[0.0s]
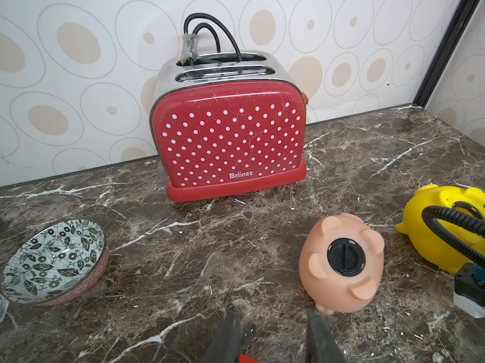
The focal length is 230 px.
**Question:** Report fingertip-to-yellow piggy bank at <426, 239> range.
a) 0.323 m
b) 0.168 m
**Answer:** a

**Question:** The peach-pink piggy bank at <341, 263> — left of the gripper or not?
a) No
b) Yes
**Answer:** a

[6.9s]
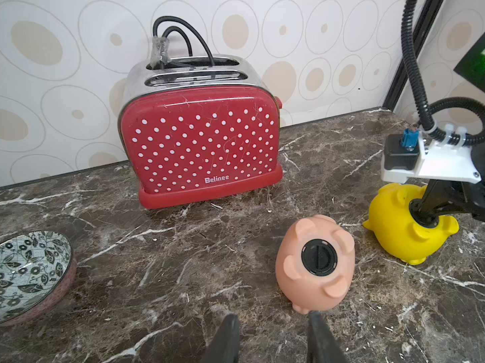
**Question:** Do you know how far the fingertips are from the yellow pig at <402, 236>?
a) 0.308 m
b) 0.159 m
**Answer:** a

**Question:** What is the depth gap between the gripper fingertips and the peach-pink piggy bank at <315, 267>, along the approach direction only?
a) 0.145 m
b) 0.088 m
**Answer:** a

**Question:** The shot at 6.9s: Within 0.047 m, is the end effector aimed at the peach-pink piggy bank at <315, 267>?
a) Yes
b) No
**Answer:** b

